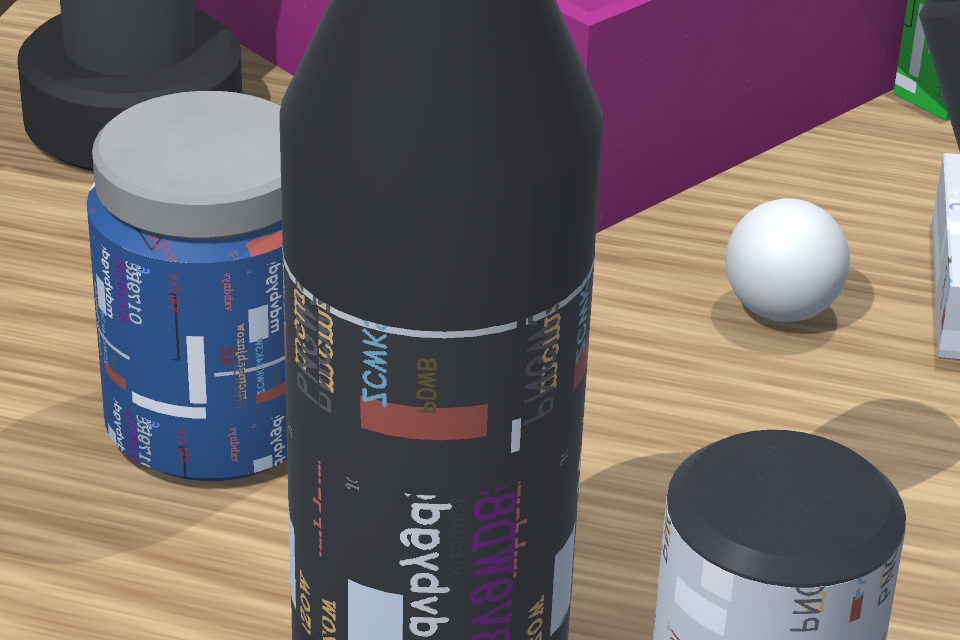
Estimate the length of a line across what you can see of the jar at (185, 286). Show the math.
Actual size ≈ 11.9 cm
Edges: (182, 92), (189, 479)
Size in the image = √((189 - 182)² + (479 - 92)²) = 387 px
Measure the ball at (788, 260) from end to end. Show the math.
Actual size ≈ 4.2 cm
Edges: (744, 216), (831, 303)
Size in the image = √((831 - 744)² + (303 - 216)²) = 123 px
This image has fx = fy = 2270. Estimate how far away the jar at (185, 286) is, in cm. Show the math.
Distance from the camera = focal length · actual size / size in the image = 2270 · 11.9 / 387 = 69.8 cm
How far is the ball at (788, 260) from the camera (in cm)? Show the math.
Distance from the camera = focal length · actual size / size in the image = 2270 · 4.2 / 123 = 77.5 cm
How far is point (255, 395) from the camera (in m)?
0.692
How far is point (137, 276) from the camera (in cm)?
66.8
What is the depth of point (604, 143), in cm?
81.9
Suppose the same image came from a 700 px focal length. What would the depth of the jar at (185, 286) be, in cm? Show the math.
Distance from the camera = focal length · actual size / size in the image = 700 · 11.9 / 387 = 21.5 cm
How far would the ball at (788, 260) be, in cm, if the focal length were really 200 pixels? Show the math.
Distance from the camera = focal length · actual size / size in the image = 200 · 4.2 / 123 = 6.8 cm
